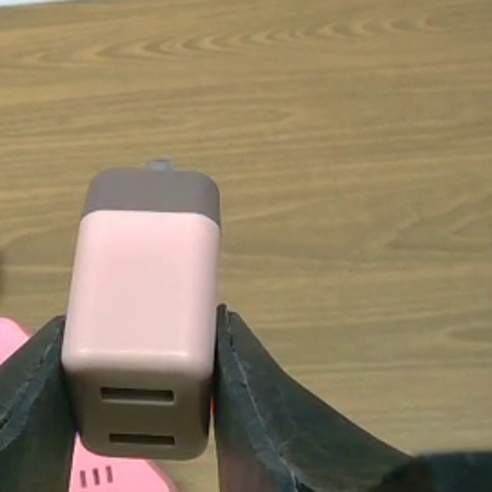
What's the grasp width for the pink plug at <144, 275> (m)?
0.025 m.

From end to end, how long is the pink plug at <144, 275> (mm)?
55 mm.

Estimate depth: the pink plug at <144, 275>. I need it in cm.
12.5 cm.

